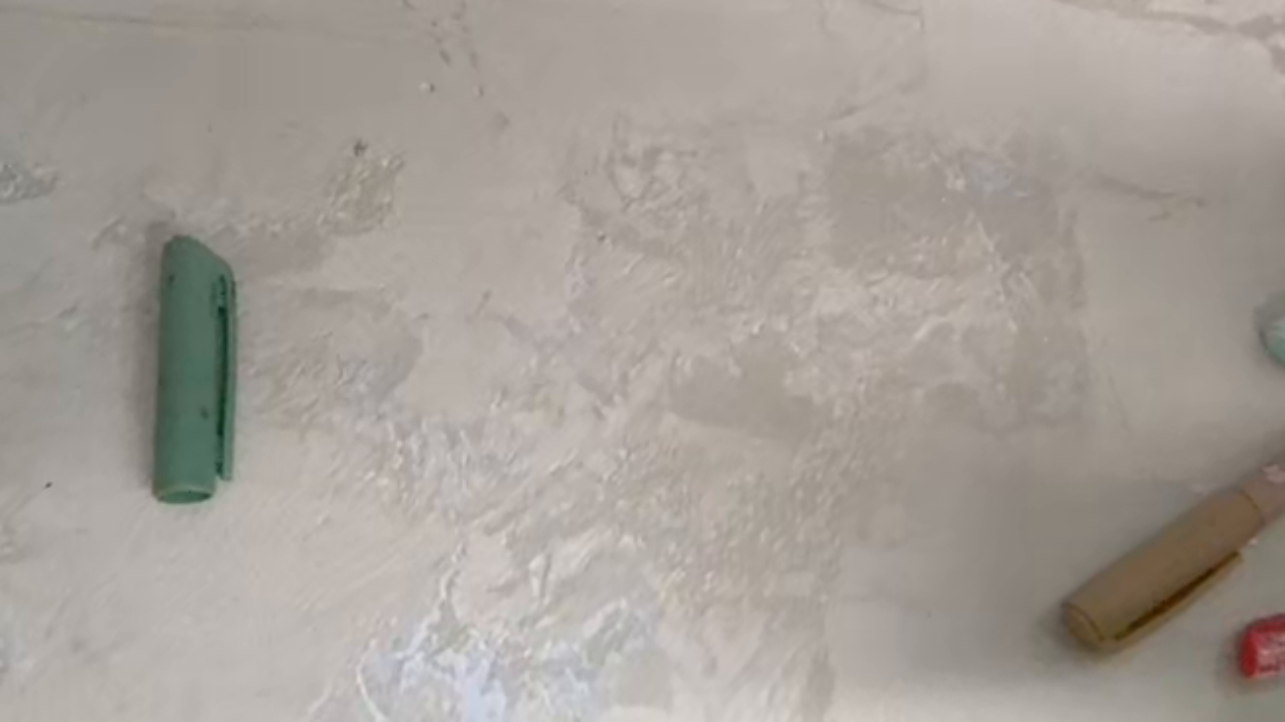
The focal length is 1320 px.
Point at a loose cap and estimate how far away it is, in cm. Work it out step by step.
Position in the image: (191, 368)
Opposite edges: (191, 503), (198, 239)
Apparent span = sqrt((198 - 191)^2 + (503 - 239)^2) = 264 px
Actual span: about 5.7 cm
Depth = focal length * actual span / apparent span = 1320 * 5.7 / 264 = 28.5 cm
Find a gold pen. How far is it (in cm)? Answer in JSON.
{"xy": [1254, 502], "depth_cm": 33.5}
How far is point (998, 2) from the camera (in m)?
0.40
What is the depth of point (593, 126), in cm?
35.5
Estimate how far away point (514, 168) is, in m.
0.35
